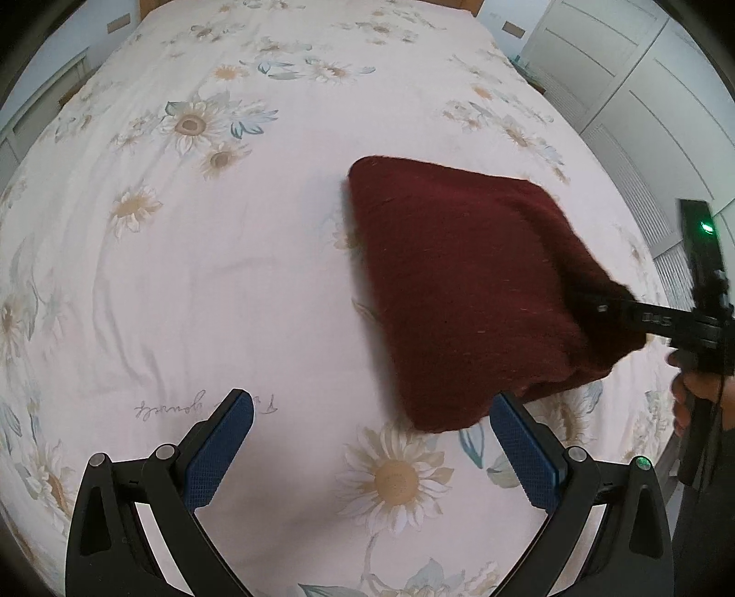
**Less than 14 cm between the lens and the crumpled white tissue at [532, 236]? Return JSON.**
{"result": null}

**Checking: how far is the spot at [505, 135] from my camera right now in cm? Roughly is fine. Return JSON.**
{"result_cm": 42}

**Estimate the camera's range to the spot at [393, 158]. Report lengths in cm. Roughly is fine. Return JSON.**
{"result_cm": 26}

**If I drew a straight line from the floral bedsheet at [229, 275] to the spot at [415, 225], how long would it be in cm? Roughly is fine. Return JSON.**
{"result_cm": 16}

